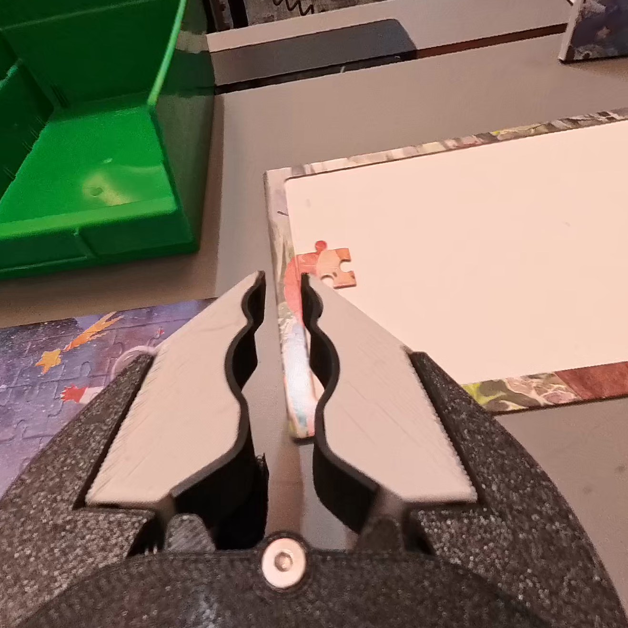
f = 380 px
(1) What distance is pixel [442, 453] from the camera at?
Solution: 7.2 cm
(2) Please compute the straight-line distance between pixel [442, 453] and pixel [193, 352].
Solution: 6.0 cm
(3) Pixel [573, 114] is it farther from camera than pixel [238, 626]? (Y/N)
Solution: Y
